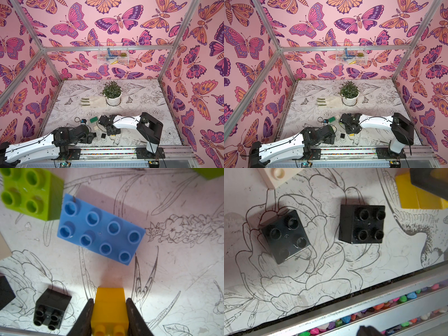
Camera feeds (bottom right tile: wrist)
I need to know: is point [420, 199] nearer the camera than point [286, 170] is? Write 1 for yes and 0 for no.
0
Which has the larger distance to the camera, point [426, 285] or point [304, 326]?
point [426, 285]
Tell me the depth offset from point [446, 192] to point [410, 292].
8.4 centimeters
